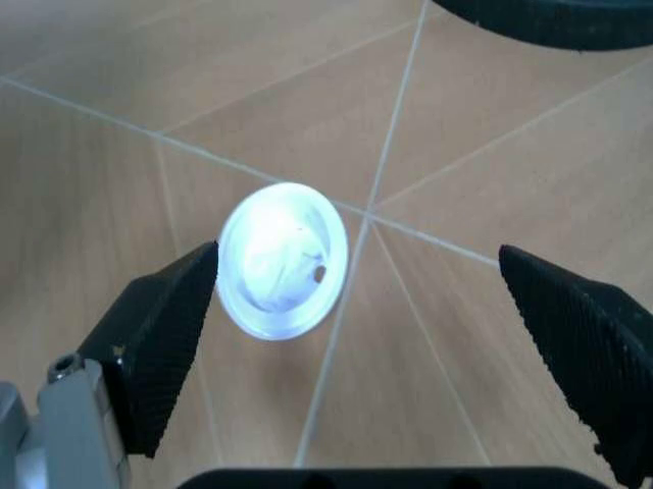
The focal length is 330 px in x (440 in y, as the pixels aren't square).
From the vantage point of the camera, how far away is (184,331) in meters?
0.093

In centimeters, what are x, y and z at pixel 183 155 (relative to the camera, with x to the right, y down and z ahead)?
(-13.2, -6.4, 30.8)

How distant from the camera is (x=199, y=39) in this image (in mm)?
372

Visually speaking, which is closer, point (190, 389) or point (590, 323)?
point (590, 323)

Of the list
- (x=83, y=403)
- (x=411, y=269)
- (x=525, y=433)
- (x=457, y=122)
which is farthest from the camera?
(x=457, y=122)

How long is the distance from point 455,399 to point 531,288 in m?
0.134

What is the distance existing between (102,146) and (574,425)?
0.419 m

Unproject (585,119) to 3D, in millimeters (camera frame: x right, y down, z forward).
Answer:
(240, -88, 305)

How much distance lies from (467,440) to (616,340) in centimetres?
15.7

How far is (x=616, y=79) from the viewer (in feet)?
1.056

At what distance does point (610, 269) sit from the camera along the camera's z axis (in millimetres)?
249

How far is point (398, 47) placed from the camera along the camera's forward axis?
352 mm

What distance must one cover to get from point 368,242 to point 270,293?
0.083 m

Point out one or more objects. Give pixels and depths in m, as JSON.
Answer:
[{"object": "disc", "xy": [281, 260], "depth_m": 0.255}]

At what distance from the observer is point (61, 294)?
0.259m

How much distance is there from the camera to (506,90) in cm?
32.3

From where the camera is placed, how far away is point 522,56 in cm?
34.0

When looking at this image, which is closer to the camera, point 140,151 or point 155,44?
point 140,151
